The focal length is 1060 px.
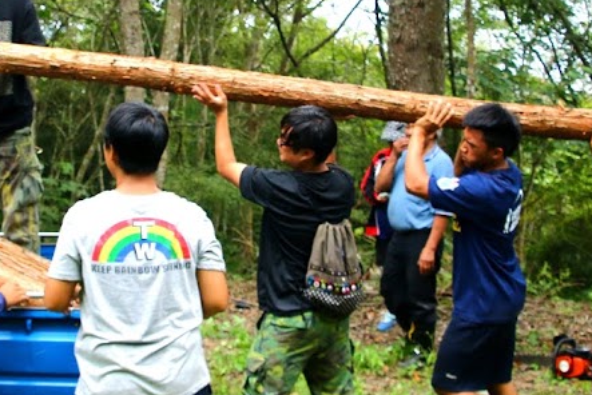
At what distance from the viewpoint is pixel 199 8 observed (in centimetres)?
1552

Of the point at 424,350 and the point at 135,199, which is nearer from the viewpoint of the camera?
the point at 135,199

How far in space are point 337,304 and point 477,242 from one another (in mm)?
766

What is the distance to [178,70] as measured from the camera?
492 centimetres

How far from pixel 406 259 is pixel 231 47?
910 cm

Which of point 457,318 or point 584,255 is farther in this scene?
point 584,255

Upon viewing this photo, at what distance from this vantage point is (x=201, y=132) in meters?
13.9

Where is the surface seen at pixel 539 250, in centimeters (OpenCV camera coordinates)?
(294, 63, 1338)

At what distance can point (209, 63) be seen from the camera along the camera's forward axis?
616 inches

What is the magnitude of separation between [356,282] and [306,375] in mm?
551

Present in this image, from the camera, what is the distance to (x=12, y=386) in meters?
3.89

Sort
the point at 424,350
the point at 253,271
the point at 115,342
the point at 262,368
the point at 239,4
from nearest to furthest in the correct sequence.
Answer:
1. the point at 115,342
2. the point at 262,368
3. the point at 424,350
4. the point at 253,271
5. the point at 239,4

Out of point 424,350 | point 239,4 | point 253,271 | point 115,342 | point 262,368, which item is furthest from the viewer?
point 239,4

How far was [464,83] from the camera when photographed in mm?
14548

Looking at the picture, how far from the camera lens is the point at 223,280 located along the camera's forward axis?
367cm

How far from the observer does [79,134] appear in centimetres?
1442

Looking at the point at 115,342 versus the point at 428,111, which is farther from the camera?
the point at 428,111

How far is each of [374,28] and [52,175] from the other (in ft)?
18.5

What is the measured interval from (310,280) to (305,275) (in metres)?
0.06

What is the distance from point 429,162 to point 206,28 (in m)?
8.99

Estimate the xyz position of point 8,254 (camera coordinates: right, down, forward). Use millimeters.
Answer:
(-1327, 265, 4811)

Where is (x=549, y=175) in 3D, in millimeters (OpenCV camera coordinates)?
(3246, -303, 14089)

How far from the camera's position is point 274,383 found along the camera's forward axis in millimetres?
4630
